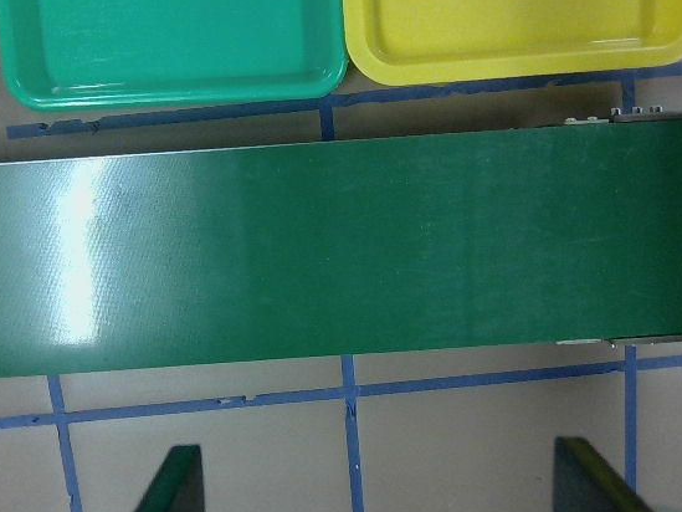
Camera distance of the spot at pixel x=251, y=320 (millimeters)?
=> 401 mm
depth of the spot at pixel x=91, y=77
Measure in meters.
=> 0.435 m
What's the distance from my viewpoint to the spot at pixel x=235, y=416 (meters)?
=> 0.490 m
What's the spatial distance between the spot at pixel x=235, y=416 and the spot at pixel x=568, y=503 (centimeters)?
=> 38.7 cm
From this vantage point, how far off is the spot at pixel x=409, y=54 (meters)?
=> 0.436 m
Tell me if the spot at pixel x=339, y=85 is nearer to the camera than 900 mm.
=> yep
